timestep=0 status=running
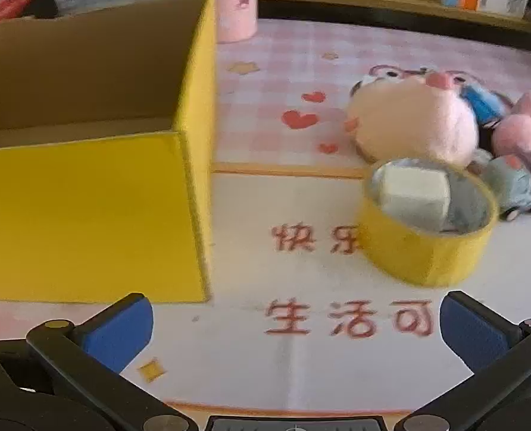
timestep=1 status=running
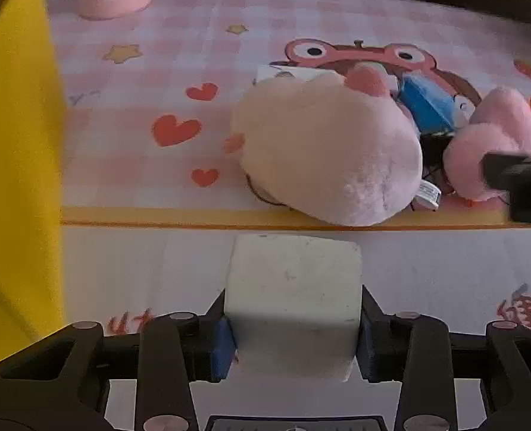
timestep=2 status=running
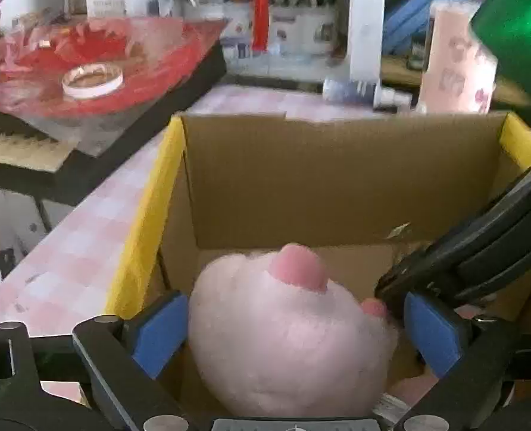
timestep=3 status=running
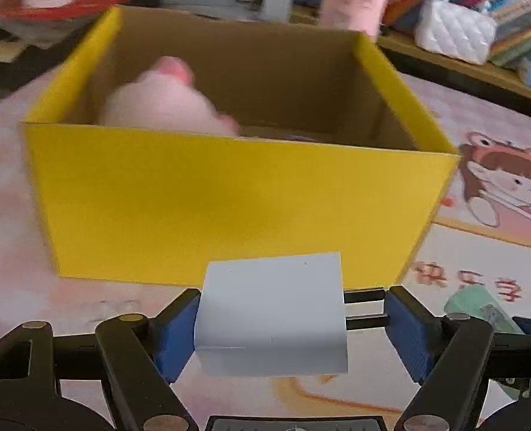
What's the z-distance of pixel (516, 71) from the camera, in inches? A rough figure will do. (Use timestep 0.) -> 20 inches.
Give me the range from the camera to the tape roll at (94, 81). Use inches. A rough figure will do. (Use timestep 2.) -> 20 inches.
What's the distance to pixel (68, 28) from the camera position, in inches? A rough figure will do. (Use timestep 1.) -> 16 inches.
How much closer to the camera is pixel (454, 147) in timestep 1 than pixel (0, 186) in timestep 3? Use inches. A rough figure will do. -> 3 inches.
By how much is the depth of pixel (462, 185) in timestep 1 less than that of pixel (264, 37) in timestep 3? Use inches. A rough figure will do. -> 6 inches.
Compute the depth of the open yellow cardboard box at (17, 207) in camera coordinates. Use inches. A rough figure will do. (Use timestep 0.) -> 8 inches.
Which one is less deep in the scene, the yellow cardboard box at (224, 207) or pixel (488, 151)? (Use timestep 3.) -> The yellow cardboard box at (224, 207).
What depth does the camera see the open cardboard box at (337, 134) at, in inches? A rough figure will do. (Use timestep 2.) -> 11 inches.
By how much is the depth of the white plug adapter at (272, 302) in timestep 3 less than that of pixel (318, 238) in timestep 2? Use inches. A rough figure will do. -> 8 inches.
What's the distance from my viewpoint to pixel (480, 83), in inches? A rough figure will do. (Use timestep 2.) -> 17 inches.
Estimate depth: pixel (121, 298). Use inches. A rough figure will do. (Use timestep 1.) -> 8 inches.
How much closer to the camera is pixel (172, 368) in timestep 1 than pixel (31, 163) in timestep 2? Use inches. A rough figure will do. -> 15 inches.
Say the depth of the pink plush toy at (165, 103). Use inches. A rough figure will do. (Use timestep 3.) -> 9 inches.
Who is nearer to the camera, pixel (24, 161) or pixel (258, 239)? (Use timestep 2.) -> Pixel (258, 239).
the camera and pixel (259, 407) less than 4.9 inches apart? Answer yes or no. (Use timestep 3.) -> No.
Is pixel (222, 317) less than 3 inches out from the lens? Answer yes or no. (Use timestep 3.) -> No.
